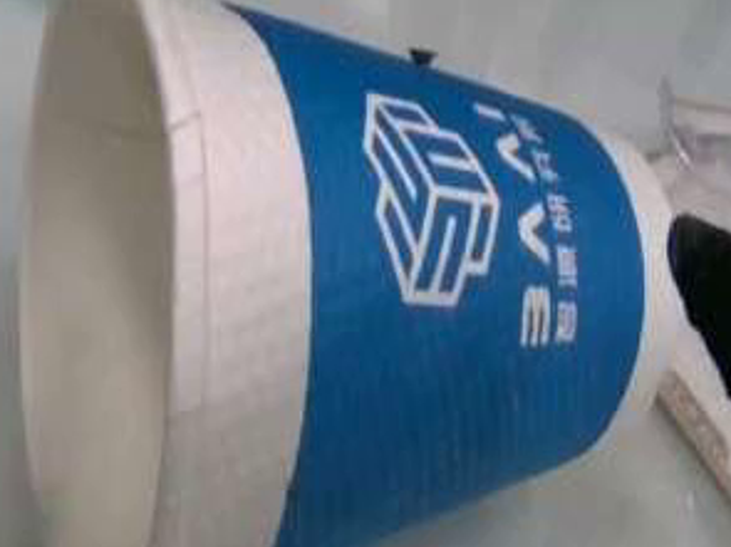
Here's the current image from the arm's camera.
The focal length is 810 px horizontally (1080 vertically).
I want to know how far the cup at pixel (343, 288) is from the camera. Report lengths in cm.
roughly 11.5 centimeters

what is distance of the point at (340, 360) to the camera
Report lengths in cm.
roughly 11.5 centimeters

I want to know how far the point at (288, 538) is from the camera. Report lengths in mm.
roughly 120 millimeters

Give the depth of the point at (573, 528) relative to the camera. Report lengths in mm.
roughly 196 millimeters

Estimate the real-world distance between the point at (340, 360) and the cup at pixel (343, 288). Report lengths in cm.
roughly 0.8 centimeters

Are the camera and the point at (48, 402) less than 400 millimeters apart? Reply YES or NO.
YES

